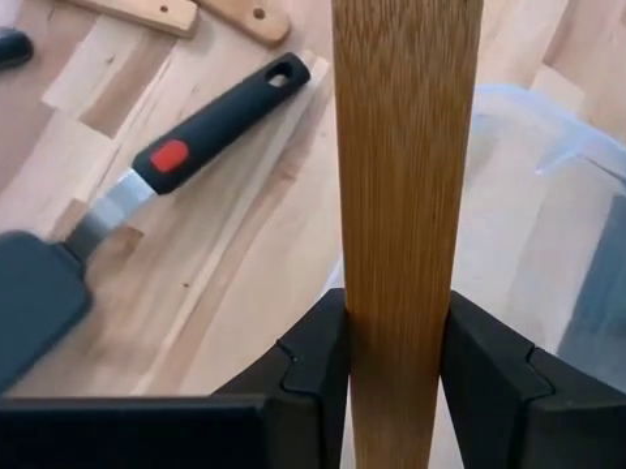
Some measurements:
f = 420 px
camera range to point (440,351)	0.087 metres.
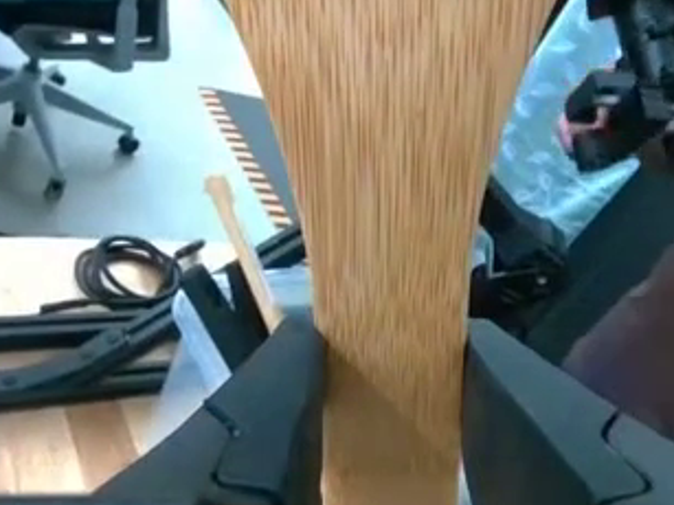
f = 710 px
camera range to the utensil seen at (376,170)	0.084 metres.
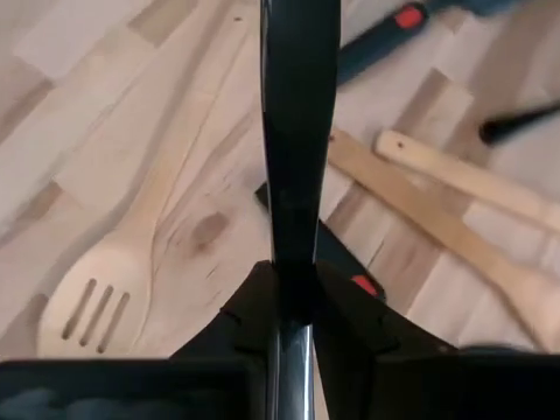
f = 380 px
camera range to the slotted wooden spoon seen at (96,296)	0.248 metres.
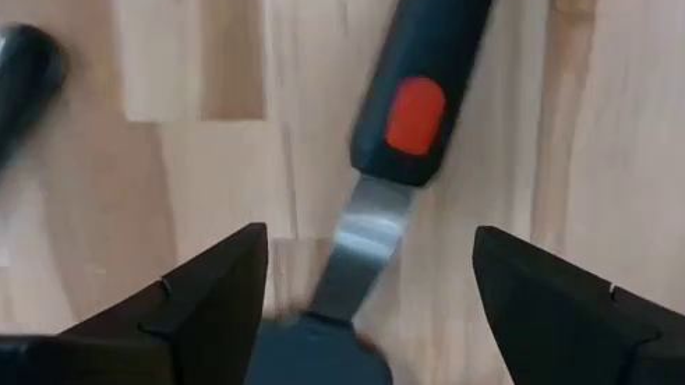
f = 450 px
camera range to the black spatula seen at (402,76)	0.142 metres.
